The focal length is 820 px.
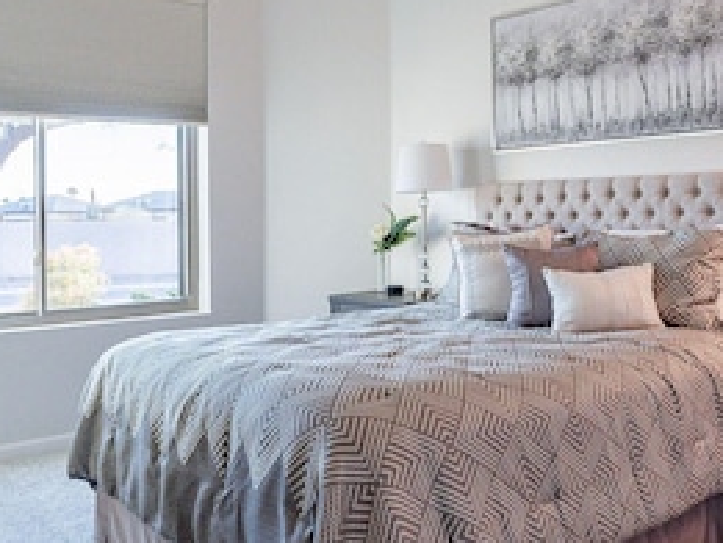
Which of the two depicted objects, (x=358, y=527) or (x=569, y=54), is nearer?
(x=358, y=527)

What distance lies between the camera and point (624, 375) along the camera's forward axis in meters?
2.36

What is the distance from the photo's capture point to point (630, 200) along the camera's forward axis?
358 cm

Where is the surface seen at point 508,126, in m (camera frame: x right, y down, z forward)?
(0.73, -0.73, 4.14)

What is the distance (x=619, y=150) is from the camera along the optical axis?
371 centimetres

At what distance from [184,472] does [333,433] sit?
586 millimetres

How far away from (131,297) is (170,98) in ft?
3.71

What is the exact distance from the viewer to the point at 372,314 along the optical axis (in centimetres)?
340

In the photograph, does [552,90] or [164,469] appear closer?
[164,469]

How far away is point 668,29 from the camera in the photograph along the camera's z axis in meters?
3.48

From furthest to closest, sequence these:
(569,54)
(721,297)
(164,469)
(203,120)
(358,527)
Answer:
1. (203,120)
2. (569,54)
3. (721,297)
4. (164,469)
5. (358,527)

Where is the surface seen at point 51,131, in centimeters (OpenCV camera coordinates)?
(-162, -73, 419)

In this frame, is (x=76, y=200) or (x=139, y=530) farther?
(x=76, y=200)

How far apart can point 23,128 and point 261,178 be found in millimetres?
1371

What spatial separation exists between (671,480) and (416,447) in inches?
37.6

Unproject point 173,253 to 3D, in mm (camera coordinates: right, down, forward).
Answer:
(-1102, -108, 4724)

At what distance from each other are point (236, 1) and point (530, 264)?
2.58 meters

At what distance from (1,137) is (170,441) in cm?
250

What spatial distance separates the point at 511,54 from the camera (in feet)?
13.4

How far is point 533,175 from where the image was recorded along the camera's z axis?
4.08 meters

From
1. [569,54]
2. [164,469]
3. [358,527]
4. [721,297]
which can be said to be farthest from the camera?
[569,54]

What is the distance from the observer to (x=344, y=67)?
4751 mm

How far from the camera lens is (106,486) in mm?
2629
